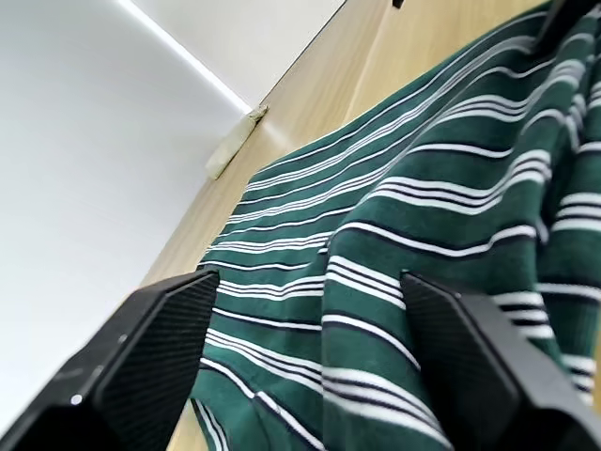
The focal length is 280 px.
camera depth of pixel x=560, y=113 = 89mm
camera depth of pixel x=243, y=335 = 170mm
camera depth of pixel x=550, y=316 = 70mm
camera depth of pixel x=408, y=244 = 105mm
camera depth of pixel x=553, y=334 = 67mm
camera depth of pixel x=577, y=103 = 89mm
